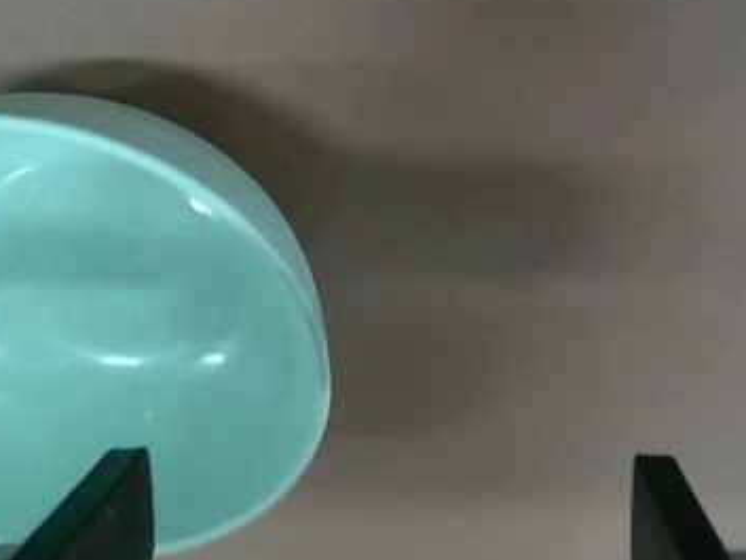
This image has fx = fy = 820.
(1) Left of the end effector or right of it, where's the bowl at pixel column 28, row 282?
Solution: left
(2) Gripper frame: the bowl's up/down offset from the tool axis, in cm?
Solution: 1.9 up
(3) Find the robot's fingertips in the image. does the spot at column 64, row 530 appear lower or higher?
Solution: lower
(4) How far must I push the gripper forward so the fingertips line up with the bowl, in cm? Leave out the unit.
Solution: 7.8
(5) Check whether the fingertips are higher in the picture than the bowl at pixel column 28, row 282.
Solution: no
